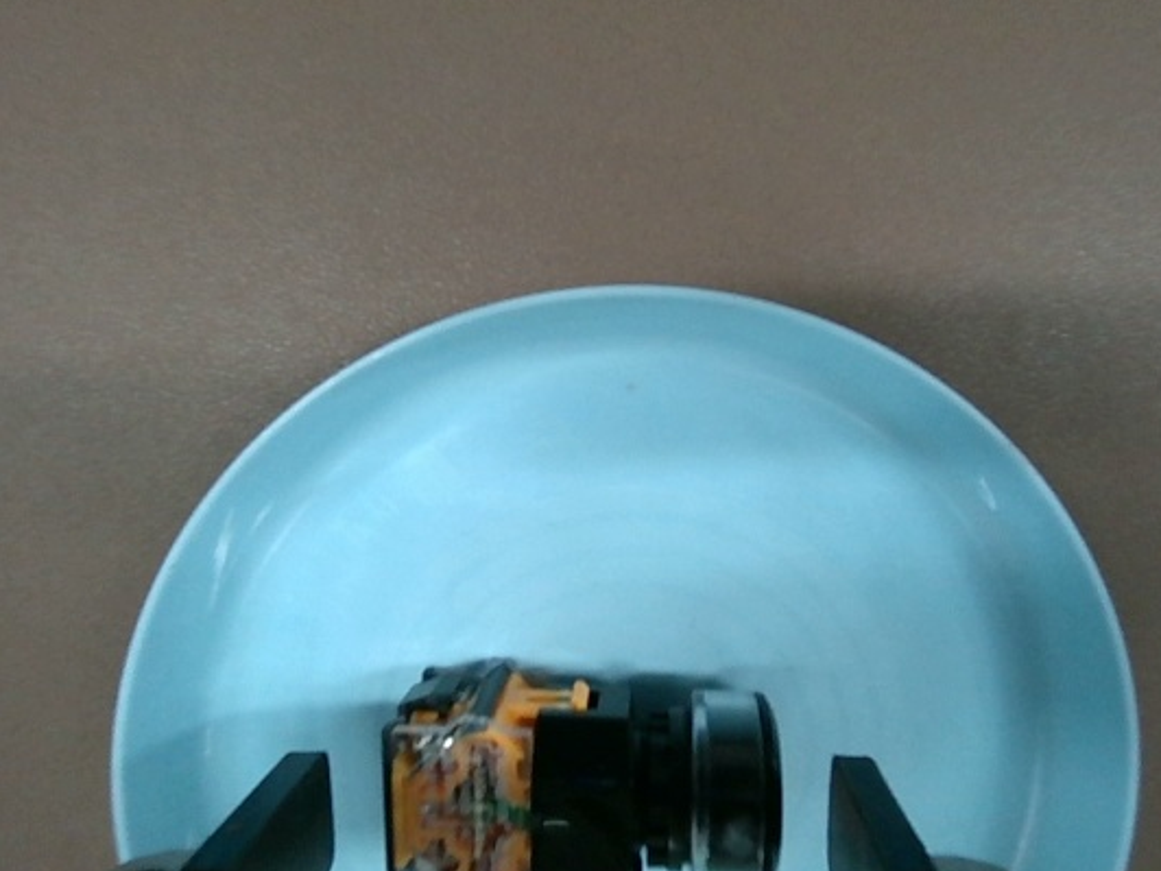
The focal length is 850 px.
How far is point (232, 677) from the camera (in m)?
0.16
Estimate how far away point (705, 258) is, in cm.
15.8
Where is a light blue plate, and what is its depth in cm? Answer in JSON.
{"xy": [594, 479], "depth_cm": 15.6}
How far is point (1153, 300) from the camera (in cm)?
16.3
